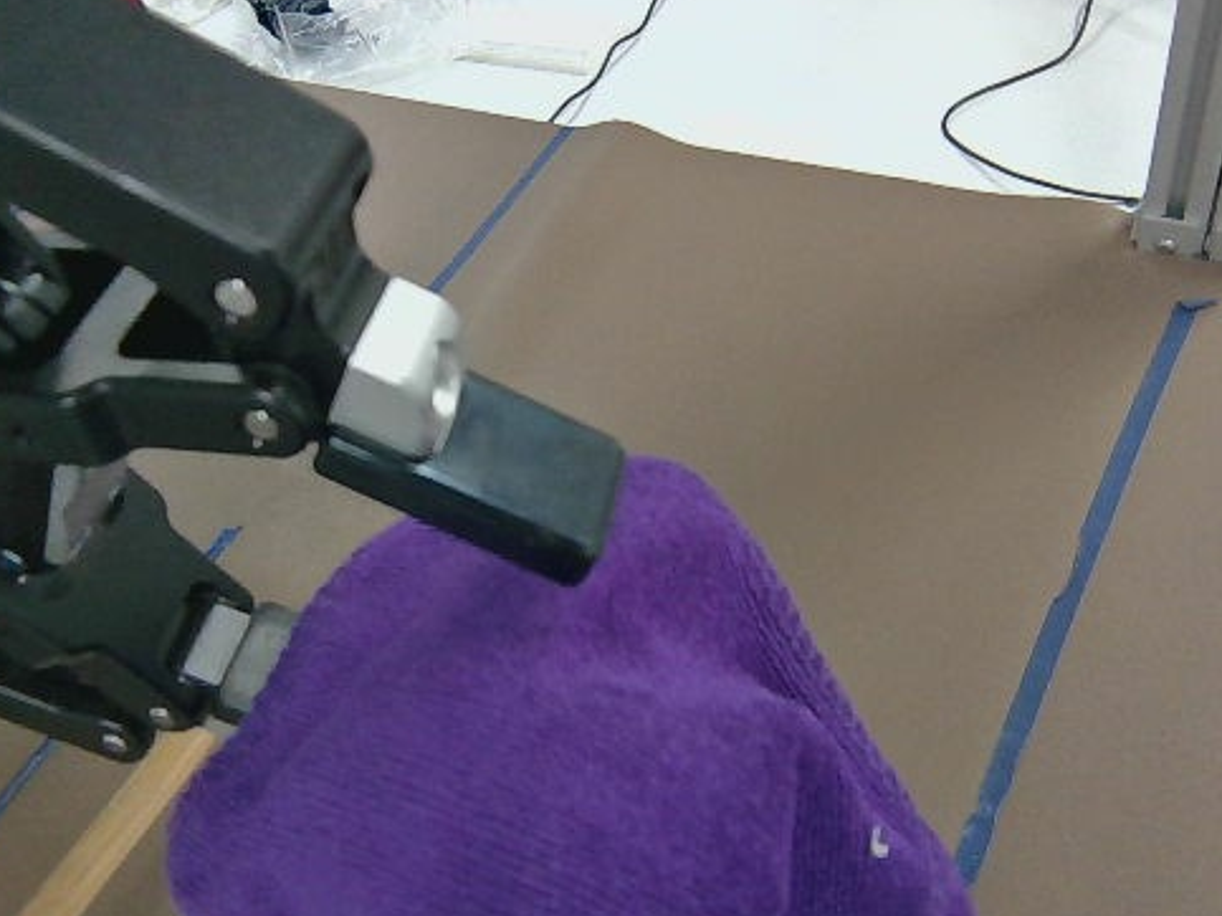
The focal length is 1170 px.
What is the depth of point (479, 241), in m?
0.749
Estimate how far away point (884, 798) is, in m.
0.195
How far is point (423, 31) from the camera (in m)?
1.114
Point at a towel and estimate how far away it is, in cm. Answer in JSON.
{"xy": [514, 813], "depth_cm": 17.1}
